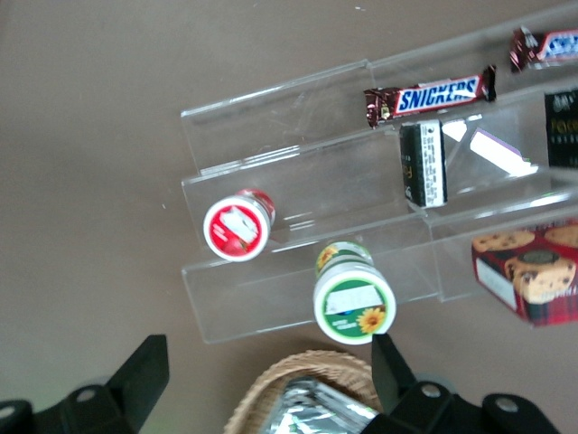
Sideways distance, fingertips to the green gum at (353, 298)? right 5.0 cm
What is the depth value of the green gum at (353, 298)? approximately 23.4 cm
